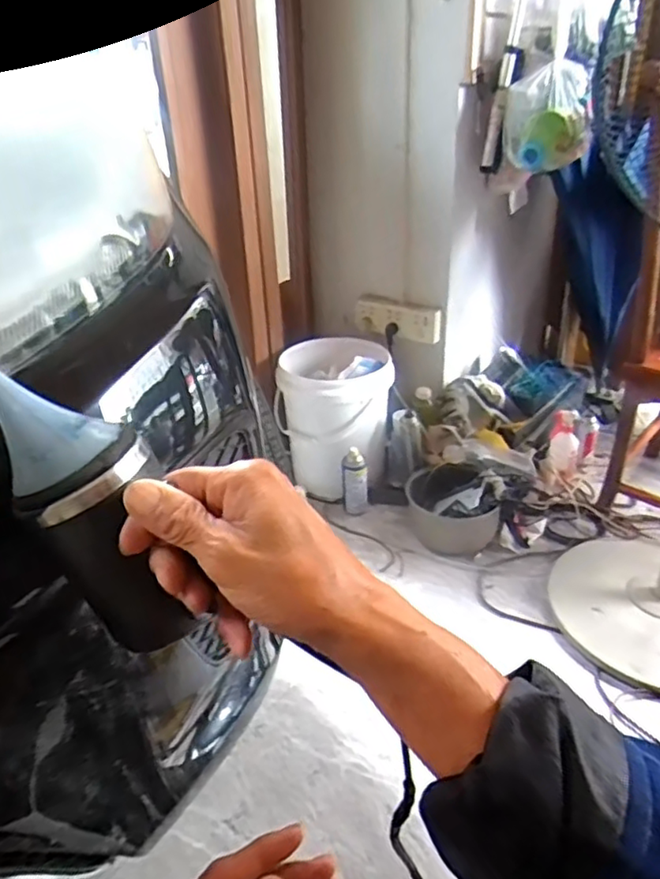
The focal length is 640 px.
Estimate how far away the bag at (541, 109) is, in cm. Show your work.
Edge pixels: (553, 59), (552, 172)
True span: about 24.2 cm
Apparent span = sqrt((553 - 552)^2 + (172 - 59)^2) = 113 px
Depth = focal length * true span / apparent span = 640 * 24.2 / 113 = 137.1 cm
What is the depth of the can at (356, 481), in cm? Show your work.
Edge pixels: (354, 446), (356, 515)
True span: about 17.6 cm
Apparent span = sqrt((356 - 354)^2 + (515 - 446)^2) = 69 px
Depth = focal length * true span / apparent span = 640 * 17.6 / 69 = 163.2 cm
